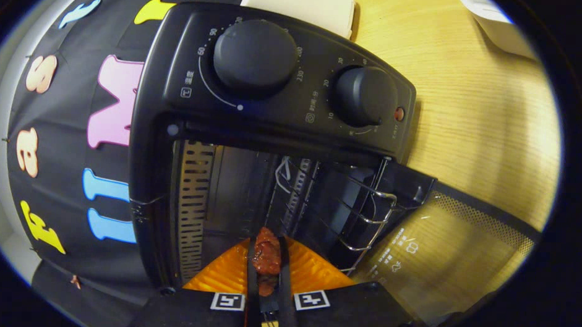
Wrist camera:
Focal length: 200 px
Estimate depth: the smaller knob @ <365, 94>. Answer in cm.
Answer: 8.7
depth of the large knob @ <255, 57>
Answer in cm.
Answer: 6.7
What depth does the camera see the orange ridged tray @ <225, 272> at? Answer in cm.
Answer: 8.5
